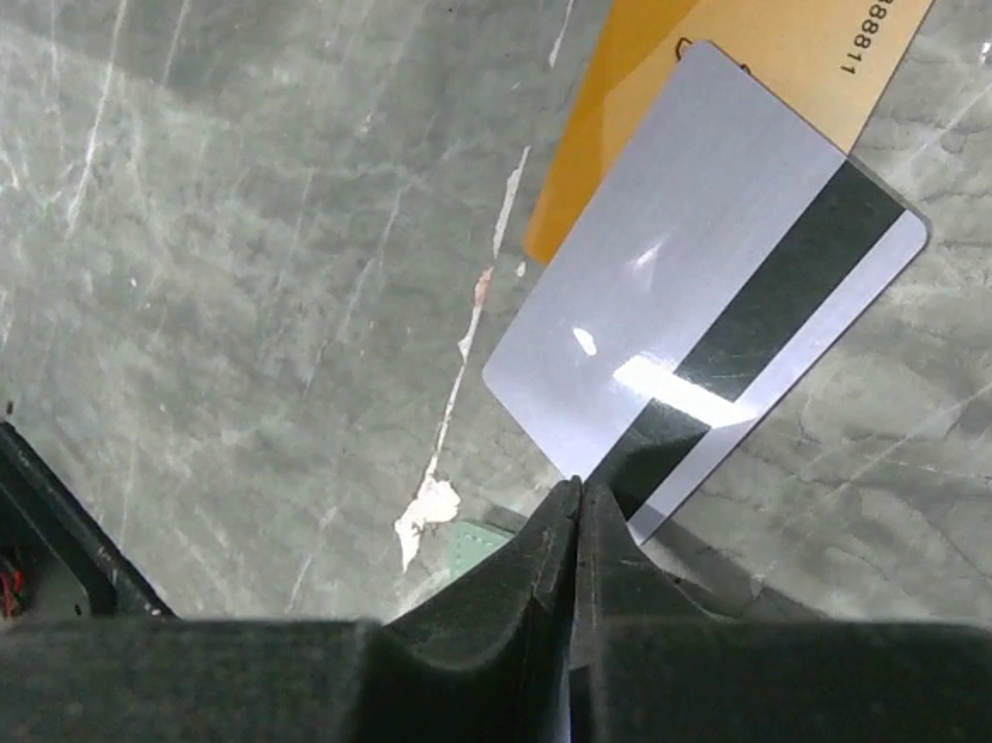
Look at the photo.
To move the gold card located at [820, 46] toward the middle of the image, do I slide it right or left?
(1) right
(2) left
(2)
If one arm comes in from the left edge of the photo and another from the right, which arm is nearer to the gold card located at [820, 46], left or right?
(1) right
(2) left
(1)
